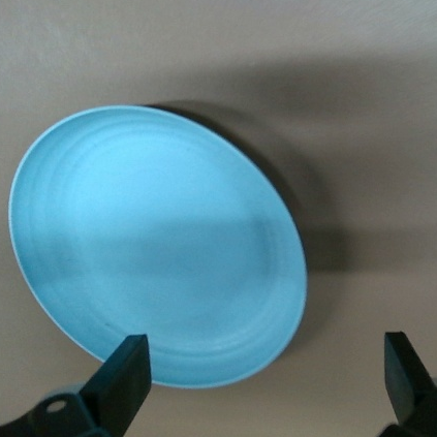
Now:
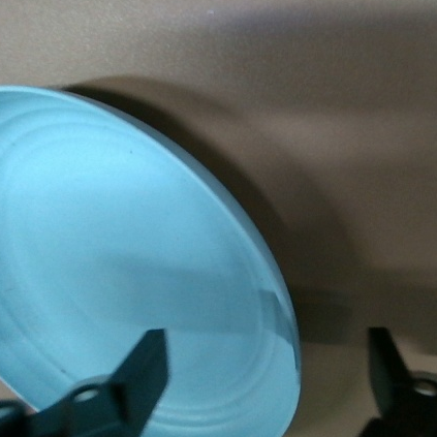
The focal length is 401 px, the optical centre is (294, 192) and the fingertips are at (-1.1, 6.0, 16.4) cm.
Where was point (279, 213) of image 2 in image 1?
[289, 184]
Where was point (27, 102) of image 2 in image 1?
[117, 116]
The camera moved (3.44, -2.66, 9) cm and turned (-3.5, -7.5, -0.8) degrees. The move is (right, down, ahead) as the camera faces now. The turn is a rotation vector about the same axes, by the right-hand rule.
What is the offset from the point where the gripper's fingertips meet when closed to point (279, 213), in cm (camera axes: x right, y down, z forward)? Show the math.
In image 1: (289, 184)
Lens distortion: small
Without the rotation = (289, 184) rotated by (3.5, 7.5, 0.8) degrees = (342, 160)
Disparity in x = 342 - 279 = 63 px
Pixels from centre = 342 - 294 = 48 px
Depth = (focal length × move right - pixels from centre × move ahead) / disparity = (401 × 3.44 - 48 × 9) / 63 = (1379.44 - 432) / 63 = 947.44 / 63 = 15.0 cm
Right of the camera = (x - centre x) × depth / focal length = (279 - 294) × 15.0 / 401 = -0.6 cm
Down from the camera = (y - centre y) × depth / focal length = (213 - 192) × 15.0 / 401 = 0.8 cm
Offset = (right, down, depth) - fingertips = (-0.6, 0.8, 15.0) - (-1.1, 6.0, 16.4) = (0.5, -5.2, -1.4) cm
Is that point where the fingertips would close? no
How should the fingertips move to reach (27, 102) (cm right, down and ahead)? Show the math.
In image 1: (117, 116)
Lens distortion: small
Without the rotation = (117, 116) rotated by (3.5, 7.5, 0.8) degrees = (176, 92)
Disparity in x = 176 - 27 = 149 px
Pixels from centre = 176 - 294 = -118 px
Depth = (focal length × move right - pixels from centre × move ahead) / disparity = (401 × 3.44 - (-118) × 9) / 149 = (1379.44 - (-1062)) / 149 = 2441.44 / 149 = 16.4 cm
Right of the camera ≈ -11.1 cm
Down from the camera ≈ -3.7 cm
Offset = (right, down, depth) - fingertips = (-11.1, -3.7, 16.4) - (-1.1, 6.0, 16.4) = (-10.0, -9.7, 0.0) cm
Is that point where the fingertips would close? no
